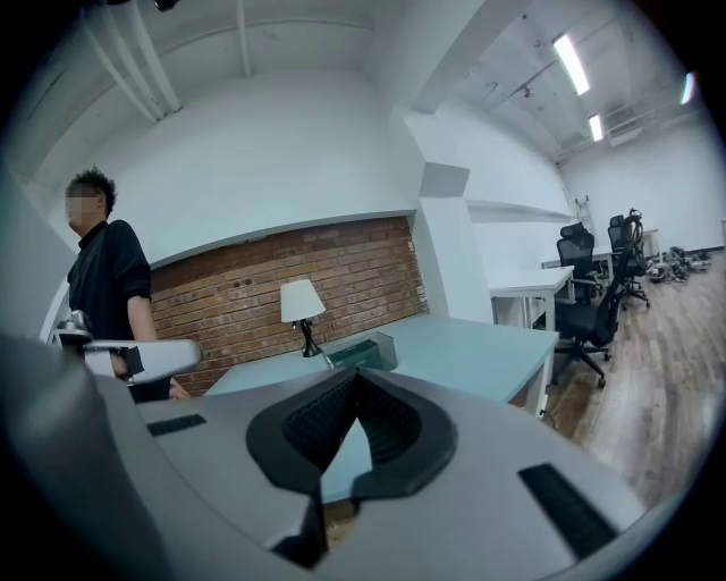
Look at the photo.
1. depth check: the point at x=329, y=191 beyond the point at x=509, y=210?
No.
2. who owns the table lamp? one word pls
Unknown
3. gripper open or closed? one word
Closed
4. From this vantage point, how far off is the spot near x=363, y=351? Answer in millimeters.
484 millimetres.
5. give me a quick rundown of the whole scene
It's an indoor workspace with white walls, a brick section and a wood-look floor. A pale table ahead of the gripper holds a lamp with a white shade and a greenish see-through box, and a person in a dark top stands on the left. Black office chairs and white desks are on the right, with some clutter on the floor further back.
